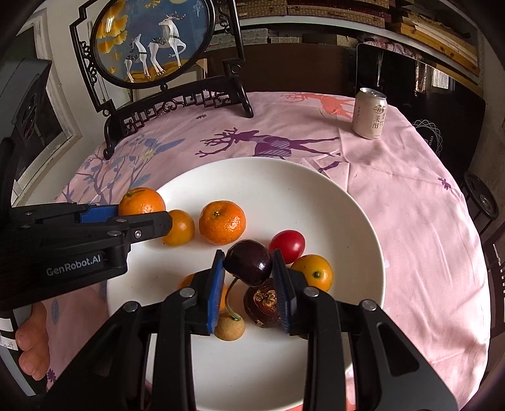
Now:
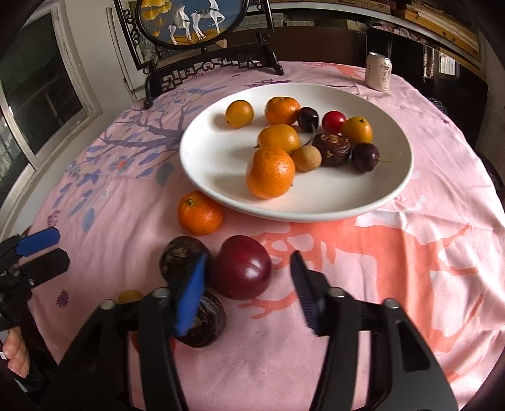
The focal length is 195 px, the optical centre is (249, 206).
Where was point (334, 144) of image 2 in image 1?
[268, 311]
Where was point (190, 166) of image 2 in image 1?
hidden
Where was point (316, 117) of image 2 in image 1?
[259, 246]
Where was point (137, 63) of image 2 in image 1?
[95, 104]
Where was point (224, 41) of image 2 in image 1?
[204, 60]
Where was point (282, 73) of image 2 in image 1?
[251, 115]
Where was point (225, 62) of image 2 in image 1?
[188, 100]
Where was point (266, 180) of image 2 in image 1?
hidden
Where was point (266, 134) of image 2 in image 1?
hidden
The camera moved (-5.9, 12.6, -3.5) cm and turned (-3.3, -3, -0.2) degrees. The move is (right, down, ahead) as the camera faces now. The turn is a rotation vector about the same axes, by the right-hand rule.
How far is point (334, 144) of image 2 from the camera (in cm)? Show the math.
In image 1: (268, 311)
Lens distortion: too large to triangulate
Estimated depth ≈ 16.4 cm
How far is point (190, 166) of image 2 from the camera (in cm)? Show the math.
In image 1: hidden, so can't triangulate
Estimated depth ≈ 16.9 cm
